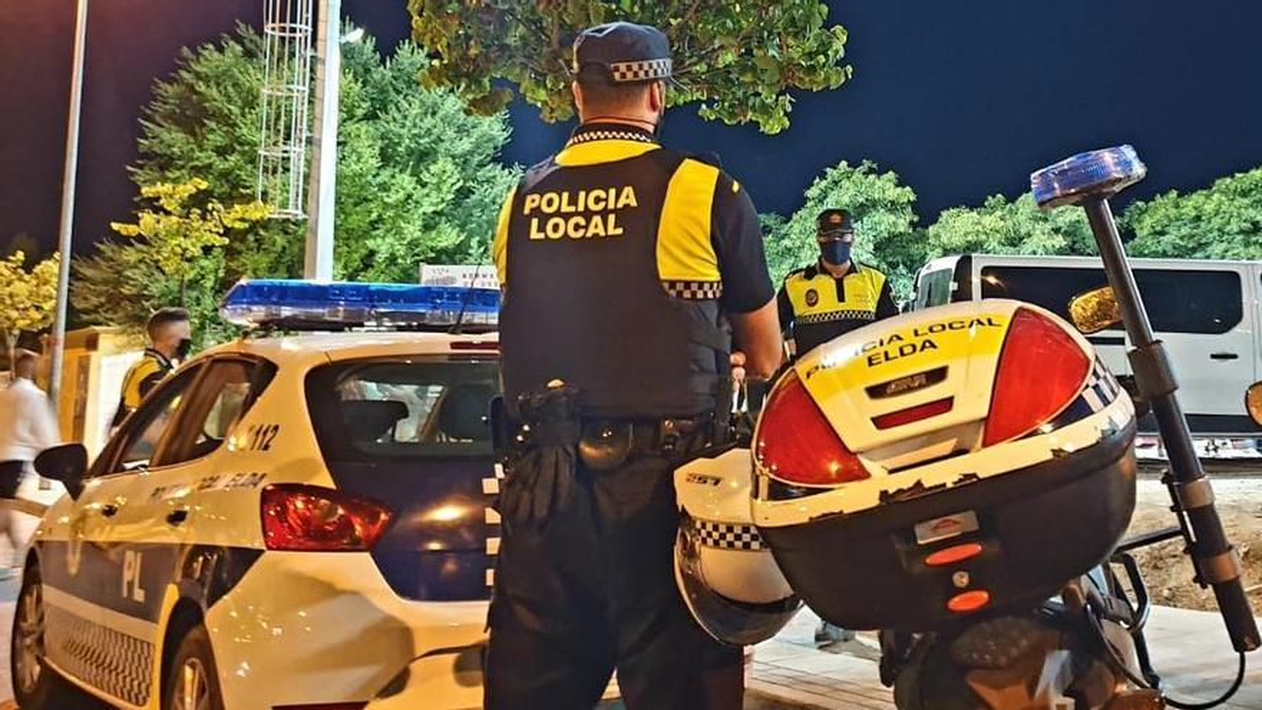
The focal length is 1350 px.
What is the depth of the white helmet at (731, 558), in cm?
236.1
